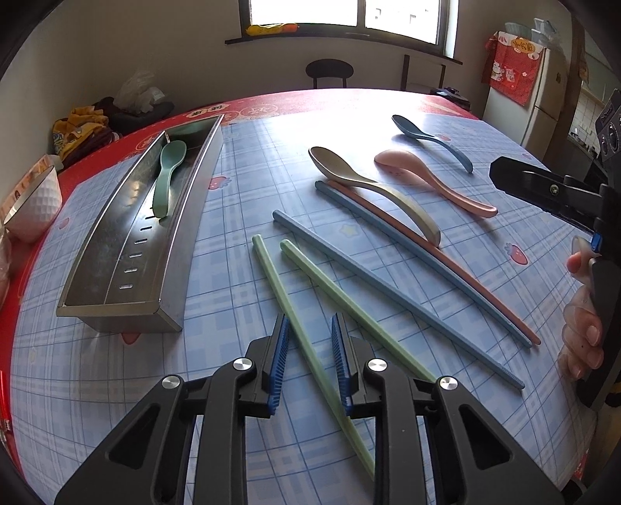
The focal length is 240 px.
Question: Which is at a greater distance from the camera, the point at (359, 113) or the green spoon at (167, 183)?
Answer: The point at (359, 113), it's more distant.

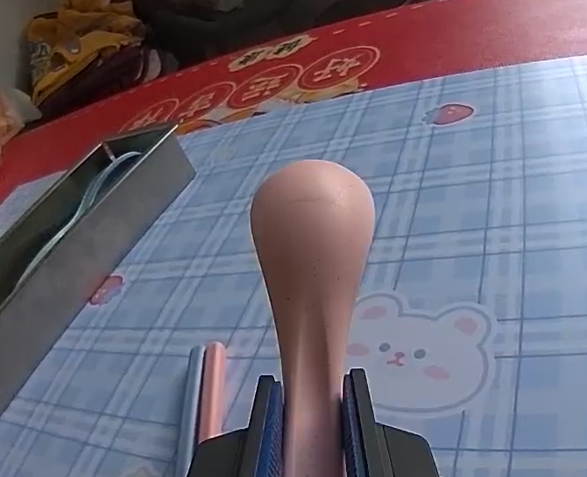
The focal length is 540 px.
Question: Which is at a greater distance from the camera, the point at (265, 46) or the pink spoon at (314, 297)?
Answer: The point at (265, 46), it's more distant.

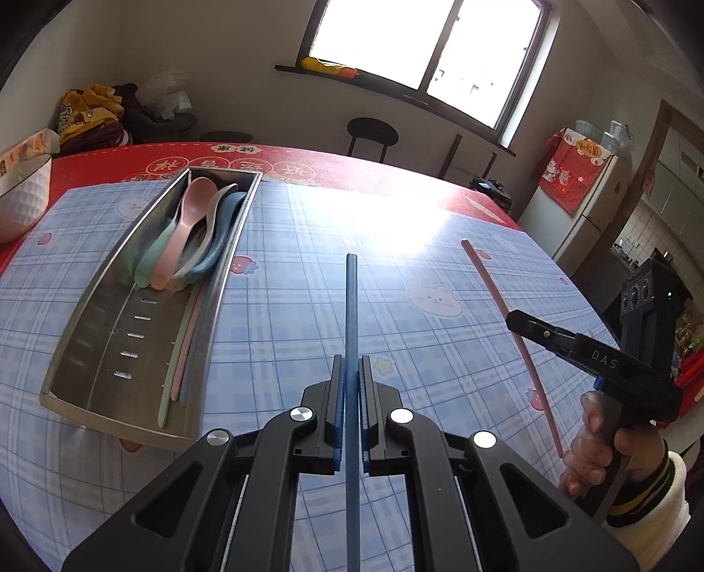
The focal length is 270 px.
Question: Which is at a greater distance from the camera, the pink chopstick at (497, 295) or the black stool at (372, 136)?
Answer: The black stool, it's more distant.

